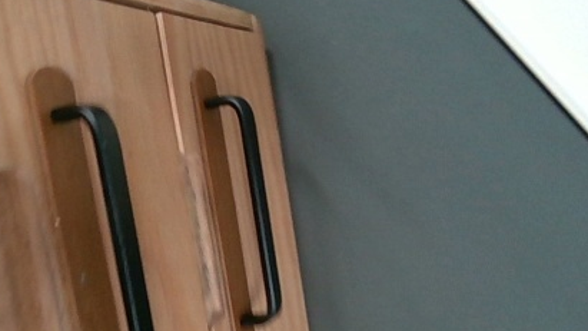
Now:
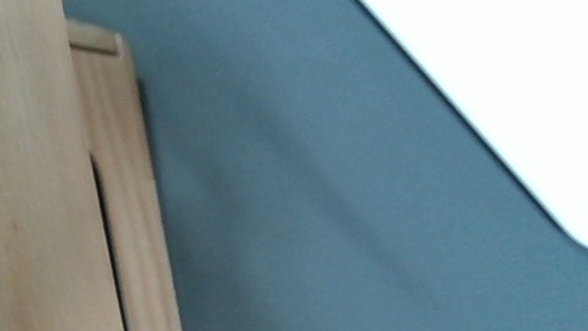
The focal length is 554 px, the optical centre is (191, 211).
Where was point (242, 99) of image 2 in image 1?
[353, 65]
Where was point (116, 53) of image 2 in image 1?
[251, 29]
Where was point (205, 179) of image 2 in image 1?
[320, 130]
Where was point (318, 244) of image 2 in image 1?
[412, 181]
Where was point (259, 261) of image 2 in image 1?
[363, 196]
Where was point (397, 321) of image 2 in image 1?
[476, 243]
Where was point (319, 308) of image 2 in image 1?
[411, 233]
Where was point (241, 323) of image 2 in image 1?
[345, 246]
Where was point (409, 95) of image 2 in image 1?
[493, 59]
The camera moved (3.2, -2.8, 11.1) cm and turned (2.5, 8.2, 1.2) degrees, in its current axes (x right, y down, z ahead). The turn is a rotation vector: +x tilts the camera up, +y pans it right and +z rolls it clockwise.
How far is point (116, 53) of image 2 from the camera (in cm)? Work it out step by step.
In image 1: (251, 29)
Lens distortion: small
Corrected for the turn = (251, 29) rotated by (-2.5, -8.2, -1.2) degrees = (168, 56)
Shift in x = 168 - 116 = 52 px
Pixels from centre = 168 - 191 = -23 px
Depth = (focal length * move right - pixels from centre * move ahead) / shift = (554 * 3.2 - (-23) * 11.1) / 52 = (1772.8 - (-255.3)) / 52 = 2028.1 / 52 = 39.0 cm
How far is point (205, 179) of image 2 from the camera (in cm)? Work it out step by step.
In image 1: (320, 130)
Lens distortion: small
Corrected for the turn = (320, 130) rotated by (-2.5, -8.2, -1.2) degrees = (237, 154)
Shift in x = 237 - 205 = 32 px
Pixels from centre = 237 - 191 = 46 px
Depth = (focal length * move right - pixels from centre * move ahead) / shift = (554 * 3.2 - 46 * 11.1) / 32 = (1772.8 - 510.6) / 32 = 1262.2 / 32 = 39.4 cm
